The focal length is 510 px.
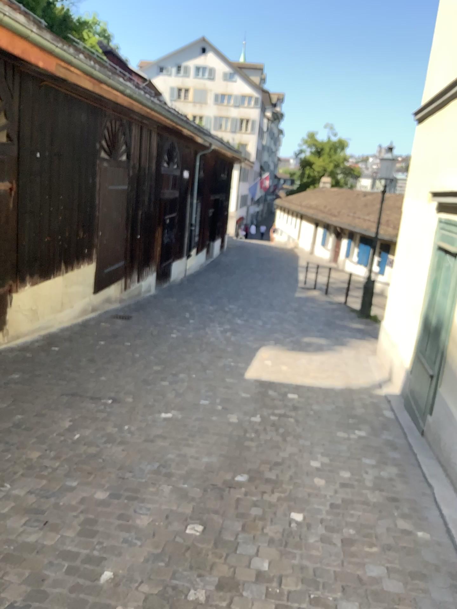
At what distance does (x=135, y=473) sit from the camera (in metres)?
3.34

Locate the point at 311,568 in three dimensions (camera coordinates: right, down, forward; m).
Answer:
(0.40, 1.28, 2.47)

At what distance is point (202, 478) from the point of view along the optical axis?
3359 mm

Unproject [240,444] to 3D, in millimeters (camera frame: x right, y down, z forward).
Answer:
(85, 1112, 4008)

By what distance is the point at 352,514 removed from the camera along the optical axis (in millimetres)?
3055

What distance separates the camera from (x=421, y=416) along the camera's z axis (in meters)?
4.54

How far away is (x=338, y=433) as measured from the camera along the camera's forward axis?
4.41 metres

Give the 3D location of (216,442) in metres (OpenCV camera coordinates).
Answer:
(-0.10, 1.10, 4.02)

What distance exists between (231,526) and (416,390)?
2.69 meters

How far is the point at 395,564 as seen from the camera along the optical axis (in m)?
2.58

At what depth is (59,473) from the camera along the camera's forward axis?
325cm

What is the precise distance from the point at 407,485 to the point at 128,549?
6.49 feet

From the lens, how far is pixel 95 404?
461 cm

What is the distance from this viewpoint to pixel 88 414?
14.3 ft

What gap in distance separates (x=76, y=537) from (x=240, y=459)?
4.73 ft
